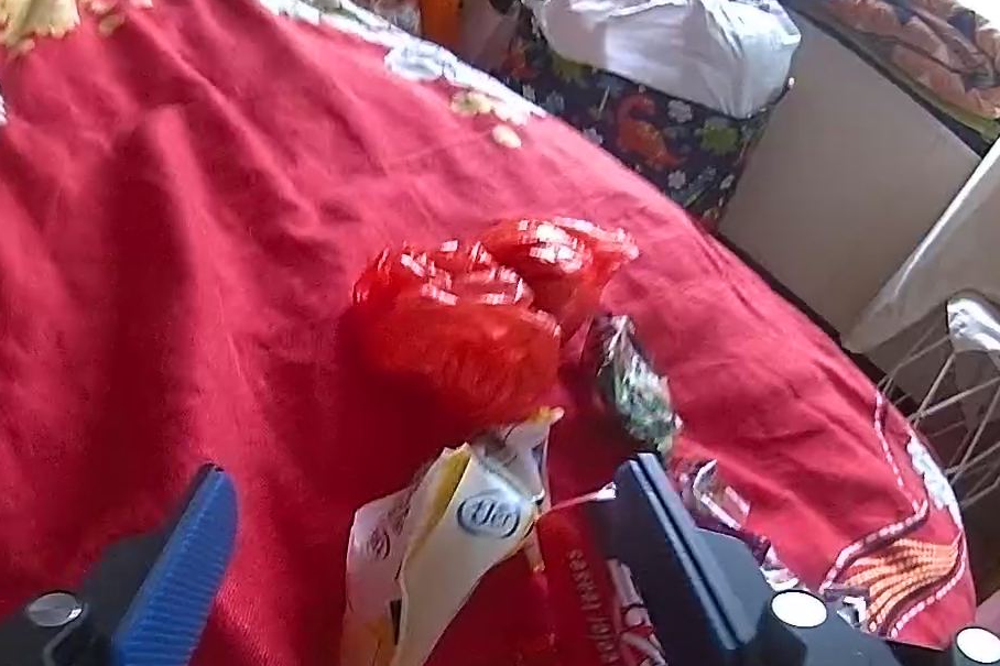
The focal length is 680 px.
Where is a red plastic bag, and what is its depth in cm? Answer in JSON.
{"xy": [446, 318], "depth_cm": 18.1}
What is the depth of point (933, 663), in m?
0.061
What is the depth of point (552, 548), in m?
0.157
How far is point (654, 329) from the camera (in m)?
0.299
